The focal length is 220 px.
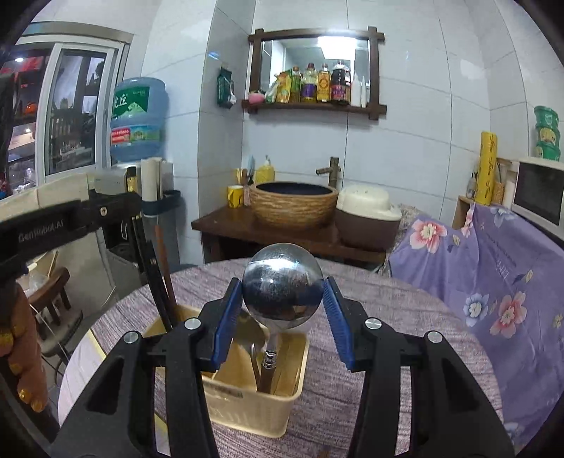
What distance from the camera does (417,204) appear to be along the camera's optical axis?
101.1 cm

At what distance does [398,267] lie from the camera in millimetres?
651

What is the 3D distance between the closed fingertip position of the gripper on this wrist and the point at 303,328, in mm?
285

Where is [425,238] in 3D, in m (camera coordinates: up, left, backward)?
(-0.039, -0.486, -0.623)

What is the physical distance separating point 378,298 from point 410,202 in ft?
2.629

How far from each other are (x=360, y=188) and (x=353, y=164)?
0.361 metres

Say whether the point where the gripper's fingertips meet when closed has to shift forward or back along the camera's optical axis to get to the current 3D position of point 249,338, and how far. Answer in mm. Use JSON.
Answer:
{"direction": "forward", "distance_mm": 48}

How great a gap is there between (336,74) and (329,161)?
0.467 metres

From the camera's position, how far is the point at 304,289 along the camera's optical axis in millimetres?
110

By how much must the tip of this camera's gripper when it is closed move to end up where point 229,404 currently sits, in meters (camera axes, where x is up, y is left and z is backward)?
(-0.118, 0.048, -0.008)

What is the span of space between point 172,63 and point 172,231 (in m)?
0.876

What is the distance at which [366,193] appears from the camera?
673 millimetres

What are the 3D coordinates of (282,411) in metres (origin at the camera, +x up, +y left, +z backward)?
(-0.146, 0.000, -0.126)

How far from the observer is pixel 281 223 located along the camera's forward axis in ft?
2.705

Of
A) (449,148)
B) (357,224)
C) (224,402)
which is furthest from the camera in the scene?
(449,148)

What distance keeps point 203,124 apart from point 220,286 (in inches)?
28.85

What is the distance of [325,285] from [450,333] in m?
0.415

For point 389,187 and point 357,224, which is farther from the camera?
point 389,187

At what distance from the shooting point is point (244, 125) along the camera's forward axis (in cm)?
116.0

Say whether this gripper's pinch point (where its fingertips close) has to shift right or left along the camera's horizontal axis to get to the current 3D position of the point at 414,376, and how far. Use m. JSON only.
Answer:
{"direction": "right", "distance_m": 0.047}

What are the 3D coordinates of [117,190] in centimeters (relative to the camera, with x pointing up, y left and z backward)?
(15.1, 67.3, -68.7)

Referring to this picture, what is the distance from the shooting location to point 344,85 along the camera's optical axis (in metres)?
0.842

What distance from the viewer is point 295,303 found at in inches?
4.21

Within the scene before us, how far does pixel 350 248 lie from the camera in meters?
0.714

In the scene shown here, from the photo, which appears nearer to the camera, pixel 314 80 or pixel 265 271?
pixel 265 271

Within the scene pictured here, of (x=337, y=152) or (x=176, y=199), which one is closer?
(x=176, y=199)

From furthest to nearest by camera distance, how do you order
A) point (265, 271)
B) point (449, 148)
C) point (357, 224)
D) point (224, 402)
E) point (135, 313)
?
point (449, 148) > point (357, 224) > point (135, 313) > point (224, 402) > point (265, 271)
